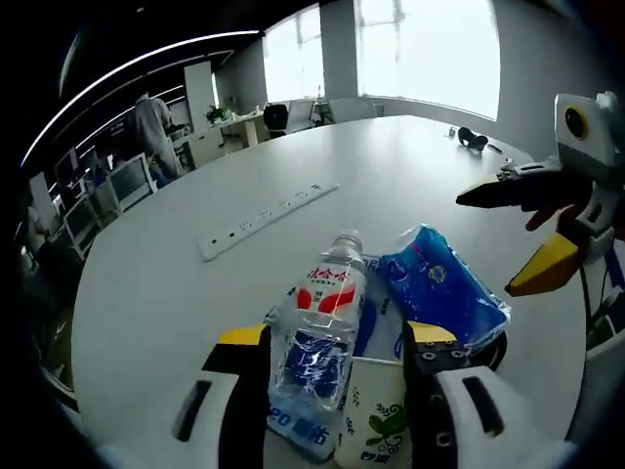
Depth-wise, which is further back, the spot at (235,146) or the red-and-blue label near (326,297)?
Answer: The spot at (235,146), I'd say.
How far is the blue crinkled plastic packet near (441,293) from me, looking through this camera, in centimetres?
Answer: The camera is 17.1 cm from the blue crinkled plastic packet near (441,293).
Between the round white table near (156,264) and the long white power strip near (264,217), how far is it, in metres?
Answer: Approximately 0.227 m.
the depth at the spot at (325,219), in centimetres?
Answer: Maybe 33.2 cm.
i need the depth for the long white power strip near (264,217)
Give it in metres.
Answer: I'd say 0.350 m.
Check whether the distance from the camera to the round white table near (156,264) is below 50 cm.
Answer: yes
